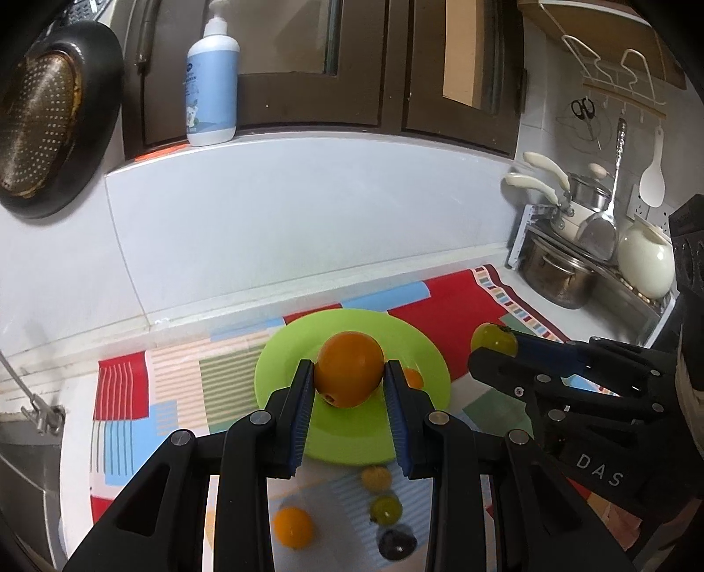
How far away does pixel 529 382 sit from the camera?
0.10 meters

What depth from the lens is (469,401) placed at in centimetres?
28.3

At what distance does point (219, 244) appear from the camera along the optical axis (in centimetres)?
28.8

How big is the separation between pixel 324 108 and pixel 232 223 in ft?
0.67

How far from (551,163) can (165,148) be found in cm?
61.7

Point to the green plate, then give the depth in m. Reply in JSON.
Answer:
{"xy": [423, 352], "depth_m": 0.322}

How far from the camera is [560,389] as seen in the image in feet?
0.27

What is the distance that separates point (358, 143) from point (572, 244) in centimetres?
47.2

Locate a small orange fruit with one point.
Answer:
(414, 377)

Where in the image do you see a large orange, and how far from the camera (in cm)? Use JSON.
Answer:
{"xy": [350, 374], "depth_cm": 10.8}

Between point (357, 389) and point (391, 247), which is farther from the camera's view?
point (391, 247)

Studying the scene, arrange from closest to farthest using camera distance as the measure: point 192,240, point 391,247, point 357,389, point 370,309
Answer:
1. point 357,389
2. point 192,240
3. point 370,309
4. point 391,247

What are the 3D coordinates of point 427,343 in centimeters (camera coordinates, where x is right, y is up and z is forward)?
(10.1, -5.8, 33.1)

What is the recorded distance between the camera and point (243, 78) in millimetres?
235

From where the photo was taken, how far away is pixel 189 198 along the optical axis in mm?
241

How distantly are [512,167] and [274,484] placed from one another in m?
0.64

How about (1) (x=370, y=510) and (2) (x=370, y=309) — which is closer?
(1) (x=370, y=510)

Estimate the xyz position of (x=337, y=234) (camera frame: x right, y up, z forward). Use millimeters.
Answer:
(-15, 86, 356)

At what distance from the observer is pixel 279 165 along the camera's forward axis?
0.27 meters

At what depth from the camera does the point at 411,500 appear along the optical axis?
0.19 metres
